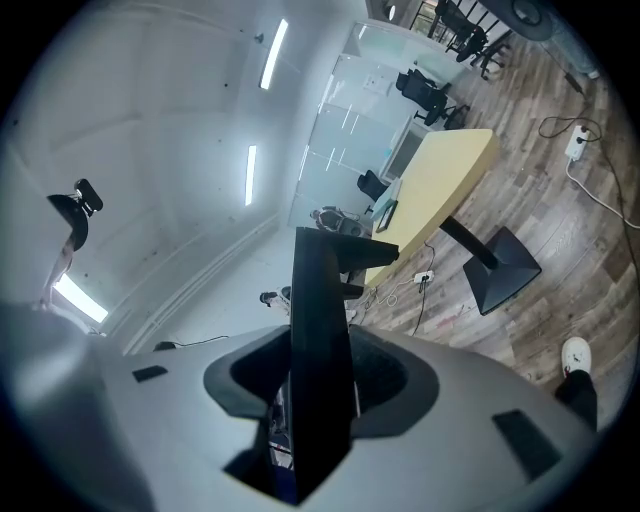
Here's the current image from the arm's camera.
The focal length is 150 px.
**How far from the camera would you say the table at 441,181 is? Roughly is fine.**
0.3 metres.

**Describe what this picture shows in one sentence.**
A tilted fisheye view from a gripper shows an office with a pale yellow table on a black pedestal, black chairs, glass panels, a wood-look floor and someone's foot in a white shoe.

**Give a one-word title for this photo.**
Office

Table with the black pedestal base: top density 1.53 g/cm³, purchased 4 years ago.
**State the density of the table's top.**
1.53 g/cm³

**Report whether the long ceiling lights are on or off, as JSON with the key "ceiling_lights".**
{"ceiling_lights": "on"}

